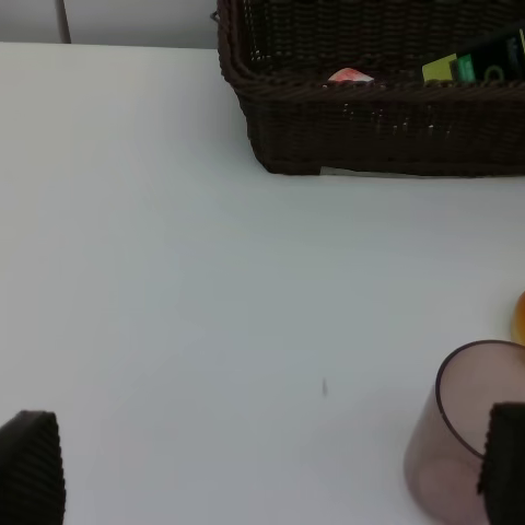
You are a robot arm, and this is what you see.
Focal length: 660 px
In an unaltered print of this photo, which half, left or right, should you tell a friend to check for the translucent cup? right
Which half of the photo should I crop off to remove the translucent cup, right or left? right
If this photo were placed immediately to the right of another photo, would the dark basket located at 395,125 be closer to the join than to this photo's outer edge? no
